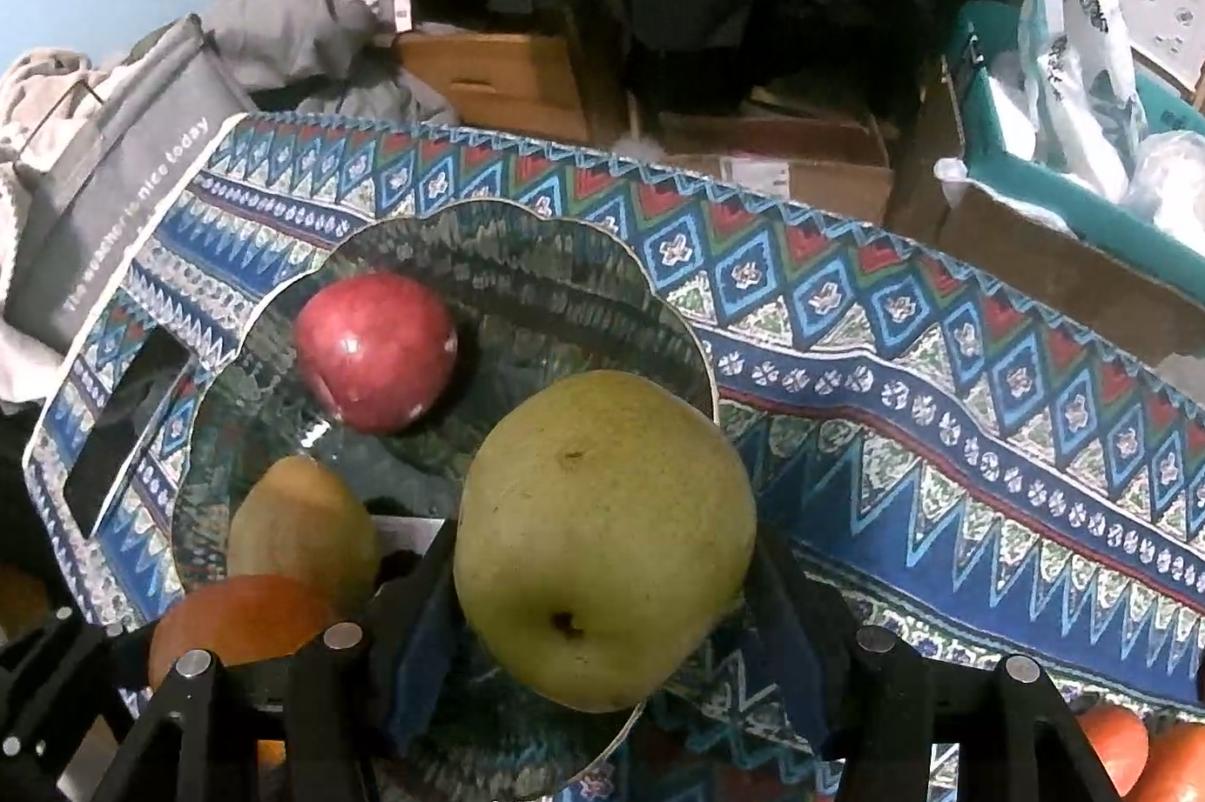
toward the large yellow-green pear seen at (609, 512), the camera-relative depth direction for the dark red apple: closer
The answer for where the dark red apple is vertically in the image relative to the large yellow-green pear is up.
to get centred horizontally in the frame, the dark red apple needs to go right.
